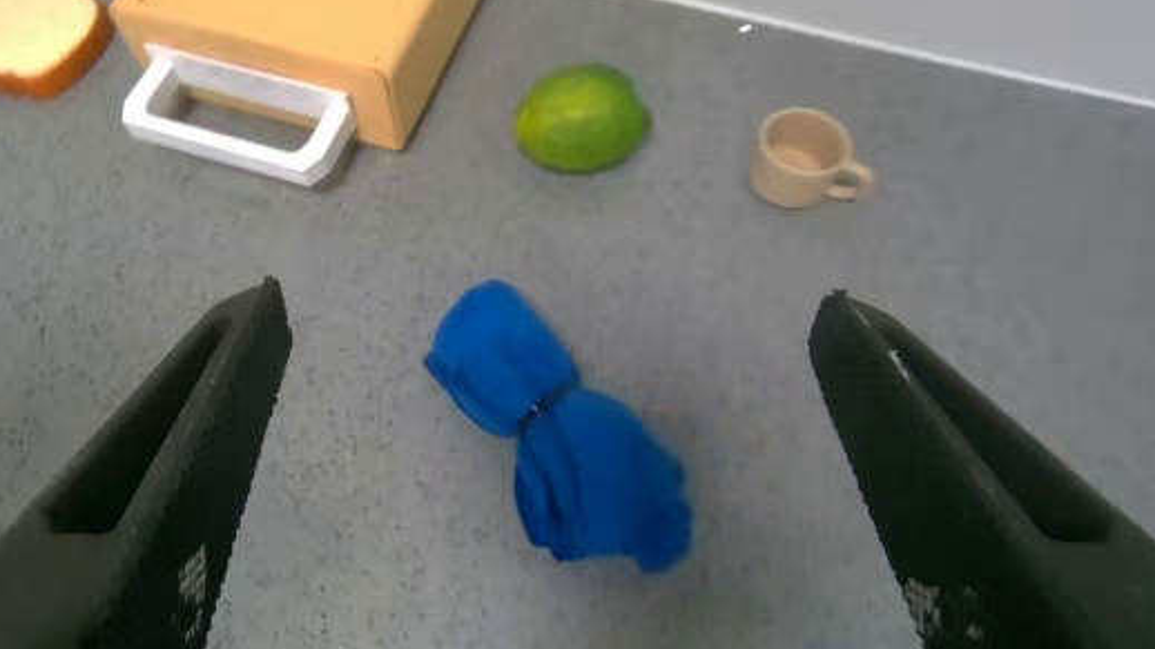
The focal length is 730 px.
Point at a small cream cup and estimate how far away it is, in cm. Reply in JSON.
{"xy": [810, 155], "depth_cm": 46.3}
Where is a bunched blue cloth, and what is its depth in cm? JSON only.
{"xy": [563, 453], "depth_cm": 36.2}
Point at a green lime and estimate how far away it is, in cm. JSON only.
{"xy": [583, 119], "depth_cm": 44.2}
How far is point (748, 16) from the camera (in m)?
0.543
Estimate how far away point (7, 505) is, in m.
0.404
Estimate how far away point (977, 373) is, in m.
0.418
